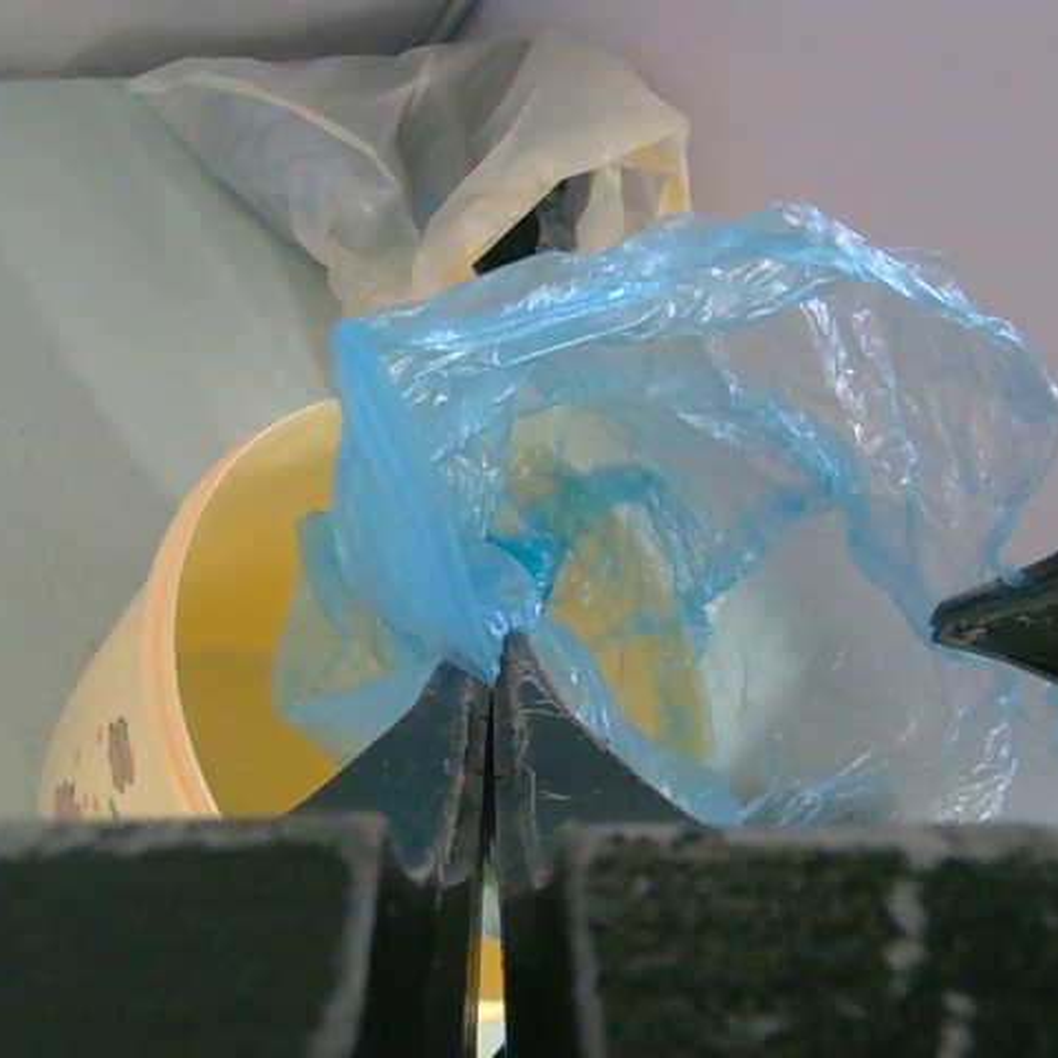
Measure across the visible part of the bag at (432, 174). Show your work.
True size ~ 35.5 cm
Opposite edges: (235, 189), (684, 157)
Apparent size = sqrt((684 - 235)**2 + (189 - 157)**2) = 450 px
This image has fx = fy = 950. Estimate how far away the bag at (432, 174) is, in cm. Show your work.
Depth = focal length * true size / apparent size = 950 * 35.5 / 450 = 74.9 cm
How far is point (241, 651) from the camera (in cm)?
56.0
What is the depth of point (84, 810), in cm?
36.6
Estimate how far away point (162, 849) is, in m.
0.033
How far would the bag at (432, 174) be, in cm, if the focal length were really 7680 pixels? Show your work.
Depth = focal length * true size / apparent size = 7680 * 35.5 / 450 = 605.9 cm
